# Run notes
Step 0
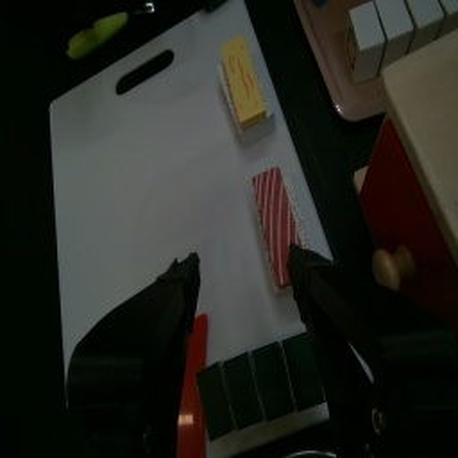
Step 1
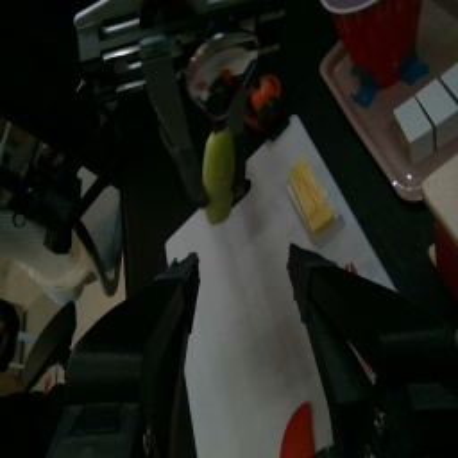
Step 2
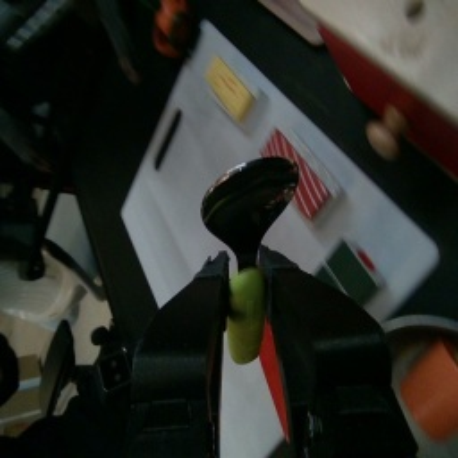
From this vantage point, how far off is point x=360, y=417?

Looks like 66 mm.

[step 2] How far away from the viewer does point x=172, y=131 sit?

Roughly 413 mm from the viewpoint.

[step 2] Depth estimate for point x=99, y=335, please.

Its depth is about 450 mm.

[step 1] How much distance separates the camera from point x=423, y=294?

258 mm or so.

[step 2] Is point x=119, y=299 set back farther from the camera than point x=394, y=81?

yes

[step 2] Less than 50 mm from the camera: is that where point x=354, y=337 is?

no

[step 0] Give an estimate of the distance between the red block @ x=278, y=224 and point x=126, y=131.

That's roughly 207 mm.

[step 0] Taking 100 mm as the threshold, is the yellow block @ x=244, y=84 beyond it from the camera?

yes

